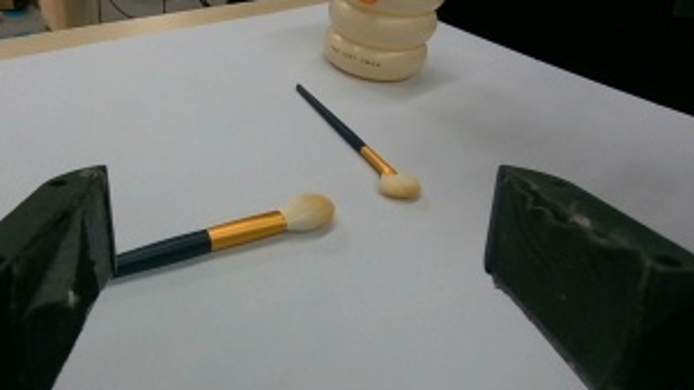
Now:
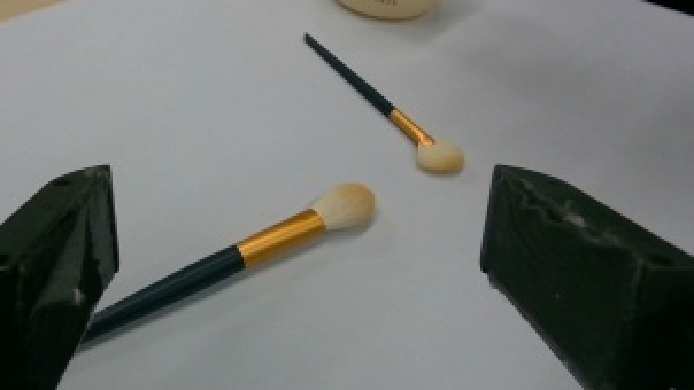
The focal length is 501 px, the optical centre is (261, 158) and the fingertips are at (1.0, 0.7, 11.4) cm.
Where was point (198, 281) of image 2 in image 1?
[169, 254]
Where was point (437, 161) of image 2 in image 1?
[397, 188]
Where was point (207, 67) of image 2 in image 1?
[208, 101]
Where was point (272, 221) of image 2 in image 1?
[241, 216]
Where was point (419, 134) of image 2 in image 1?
[384, 166]
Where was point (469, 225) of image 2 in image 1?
[422, 241]
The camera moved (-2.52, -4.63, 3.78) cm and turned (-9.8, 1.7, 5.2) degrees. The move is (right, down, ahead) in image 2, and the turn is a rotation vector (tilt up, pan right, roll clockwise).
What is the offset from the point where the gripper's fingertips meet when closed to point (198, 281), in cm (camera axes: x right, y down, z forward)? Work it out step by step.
In image 1: (169, 254)
Lens distortion: small
Corrected for the turn = (169, 254) rotated by (9.8, -1.7, -5.2) degrees = (161, 176)
Shift in y = 176 − 281 = -105 px
Pixels from centre = 176 − 158 = 18 px
Depth = (focal length × move down − pixels from centre × move ahead) / shift = (501 × (-4.63) − 18 × 3.78) / (-105) = (-2319.63 − 68.04) / (-105) = -2387.67 / (-105) = 22.7 cm
Right of the camera = (x − centre x) × depth / focal length = (198 − 261) × 22.7 / 501 = -2.9 cm
Down from the camera = (y − centre y) × depth / focal length = (281 − 158) × 22.7 / 501 = 5.6 cm
From the fingertips = (right, down, depth) − fingertips = (-2.9, 5.6, 22.7) − (1.0, 0.7, 11.4) = (-3.9, 4.9, 11.3) cm
Between the fingers? no
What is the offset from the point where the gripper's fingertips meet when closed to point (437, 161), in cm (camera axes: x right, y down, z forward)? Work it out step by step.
In image 1: (397, 188)
Lens distortion: small
Corrected for the turn = (397, 188) rotated by (9.8, -1.7, -5.2) degrees = (380, 90)
Shift in y = 90 − 161 = -71 px
Pixels from centre = 90 − 158 = -68 px
Depth = (focal length × move down − pixels from centre × move ahead) / shift = (501 × (-4.63) − (-68) × 3.78) / (-71) = (-2319.63 − (-257.04)) / (-71) = -2062.59 / (-71) = 29.1 cm
Right of the camera = (x − centre x) × depth / focal length = (437 − 261) × 29.1 / 501 = 10.2 cm
Down from the camera = (y − centre y) × depth / focal length = (161 − 158) × 29.1 / 501 = 0.2 cm
From the fingertips = (right, down, depth) − fingertips = (10.2, 0.2, 29.1) − (1.0, 0.7, 11.4) = (9.2, -0.5, 17.7) cm
Between the fingers? no
